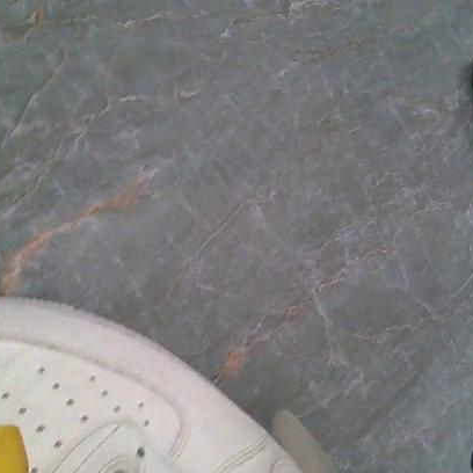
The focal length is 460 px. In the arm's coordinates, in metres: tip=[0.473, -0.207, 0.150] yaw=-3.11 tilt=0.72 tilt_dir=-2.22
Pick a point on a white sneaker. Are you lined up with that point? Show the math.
White sneaker: pixel (147, 464)
Going straight down, the gripper lands at: (141, 393)
Error right in the image ≈ -0.002 m
Error up in the image ≈ -0.021 m
Image right, in the arm's axes = (cos(yaw), sin(yaw)) = (cos(-3.11), sin(-3.11)) = (-1.000, -0.032)
Image up, in the arm's axes = (-sin(yaw), cos(yaw)) = (0.032, -1.000)
Move = error right × image right + error up × image up = -0.002 × (-1.000, -0.032) + (-0.021) × (0.032, -1.000) = (0.001, 0.021) m
New position = tip + move = (0.473, -0.207) + (0.001, 0.021) = (0.474, -0.186) m
Distance to move = √(0.001² + 0.021²) = 0.021 m
Lined up (within 0.02 m)? 0.021 ≥ 0.02, so no
